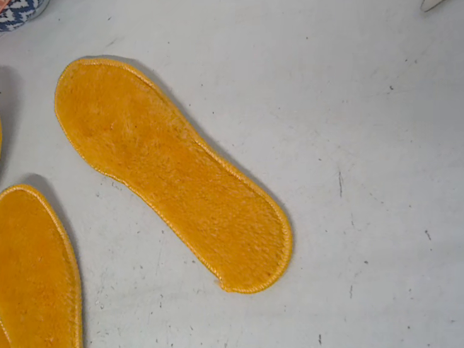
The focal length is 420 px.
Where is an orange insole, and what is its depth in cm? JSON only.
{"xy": [125, 127], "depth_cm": 32.5}
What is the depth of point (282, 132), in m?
0.277
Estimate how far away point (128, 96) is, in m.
0.328
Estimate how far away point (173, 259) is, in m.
0.299
